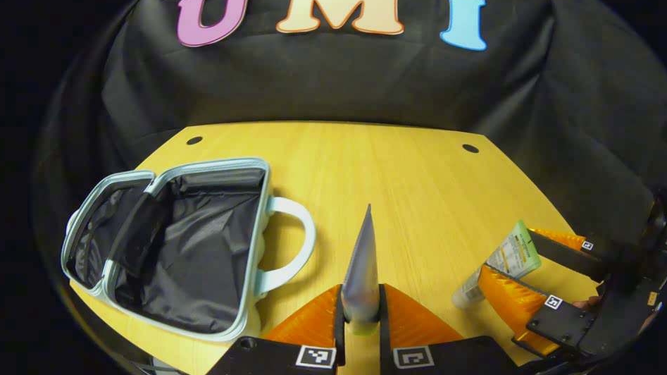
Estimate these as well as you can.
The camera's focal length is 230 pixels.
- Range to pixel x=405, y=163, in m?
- 0.471 m
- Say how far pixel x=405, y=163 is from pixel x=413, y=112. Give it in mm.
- 259 mm
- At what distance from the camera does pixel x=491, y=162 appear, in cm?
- 49.3 cm
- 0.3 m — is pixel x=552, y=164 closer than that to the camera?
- No
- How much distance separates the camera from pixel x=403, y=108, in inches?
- 24.0 in
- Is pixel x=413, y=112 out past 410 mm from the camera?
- Yes
